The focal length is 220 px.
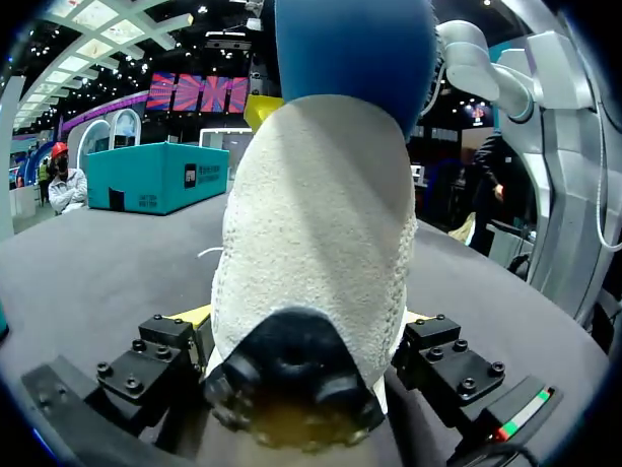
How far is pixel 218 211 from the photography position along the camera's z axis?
423 mm

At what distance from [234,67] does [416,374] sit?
20.153 ft

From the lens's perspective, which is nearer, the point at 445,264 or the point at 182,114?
the point at 445,264

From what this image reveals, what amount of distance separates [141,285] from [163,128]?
229.75 inches

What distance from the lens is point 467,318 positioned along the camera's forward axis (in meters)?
0.148

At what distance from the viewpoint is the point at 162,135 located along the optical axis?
13.217 feet

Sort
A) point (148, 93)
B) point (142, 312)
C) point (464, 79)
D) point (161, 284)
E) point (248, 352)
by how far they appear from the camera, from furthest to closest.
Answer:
point (148, 93), point (464, 79), point (161, 284), point (142, 312), point (248, 352)

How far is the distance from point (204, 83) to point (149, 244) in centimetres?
580.7

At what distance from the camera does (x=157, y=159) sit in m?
0.312

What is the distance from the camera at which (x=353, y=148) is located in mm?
60

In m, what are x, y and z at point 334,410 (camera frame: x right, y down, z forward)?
(0.006, 0.044, 0.040)

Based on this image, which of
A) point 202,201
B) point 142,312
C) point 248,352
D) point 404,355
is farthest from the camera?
point 202,201

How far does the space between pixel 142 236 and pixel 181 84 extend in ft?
19.288

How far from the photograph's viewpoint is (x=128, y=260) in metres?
0.175

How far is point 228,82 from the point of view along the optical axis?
13.623 feet

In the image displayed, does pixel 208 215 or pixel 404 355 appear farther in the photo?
pixel 208 215

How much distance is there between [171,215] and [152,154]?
129 mm

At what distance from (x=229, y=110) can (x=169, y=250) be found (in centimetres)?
560.1

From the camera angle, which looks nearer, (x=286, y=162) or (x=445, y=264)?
(x=286, y=162)

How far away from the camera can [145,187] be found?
327 millimetres

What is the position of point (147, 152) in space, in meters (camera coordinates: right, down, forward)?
(-0.316, -0.155, 0.305)

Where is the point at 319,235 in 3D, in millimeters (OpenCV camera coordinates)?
(2, 0, 58)

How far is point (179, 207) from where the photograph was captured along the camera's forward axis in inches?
15.71
